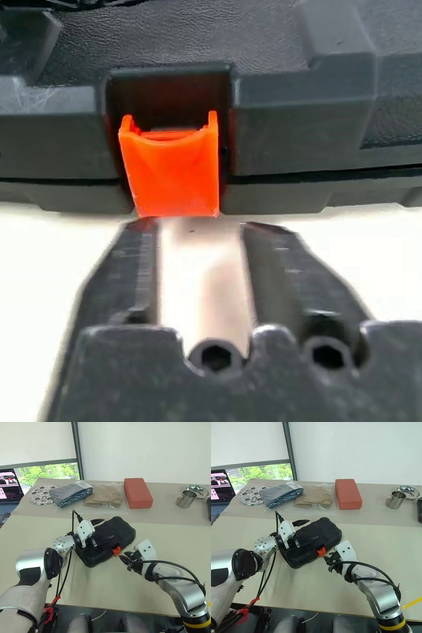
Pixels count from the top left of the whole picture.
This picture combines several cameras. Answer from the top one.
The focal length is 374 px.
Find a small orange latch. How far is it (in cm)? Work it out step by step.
Position in the image: (171, 167)
Edge pixels: (124, 166), (218, 163)
Size in the image = √((218 - 124)² + (166 - 163)²) = 94 px
Actual size ≈ 2.5 cm
Depth = focal length · actual size / size in the image = 374 · 2.5 / 94 = 9.9 cm
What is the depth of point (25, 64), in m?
0.105
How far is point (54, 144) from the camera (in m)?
0.108
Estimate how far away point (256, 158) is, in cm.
10.7
